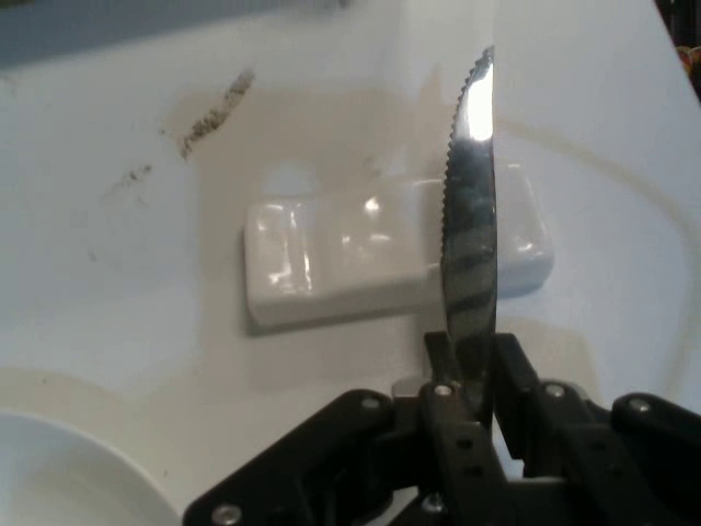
How far are the surface at <579, 279> and the blade at <472, 219> from each other?
Answer: 3.3 inches
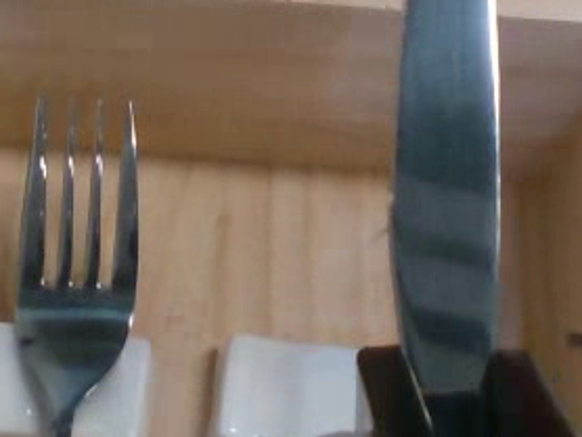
How far are the surface at <248, 67> and the knife at <446, 132> from each other?
Answer: 6.8 inches
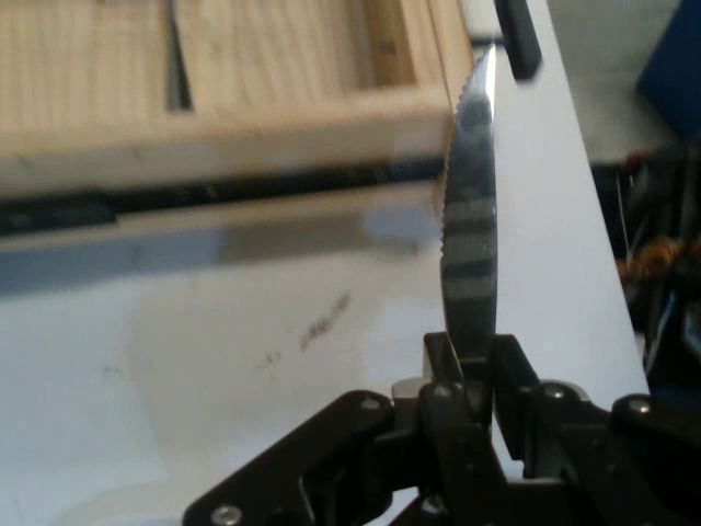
How far are the serrated knife at <469, 218> and the surface at <681, 127> from each other?
Answer: 41.9 inches
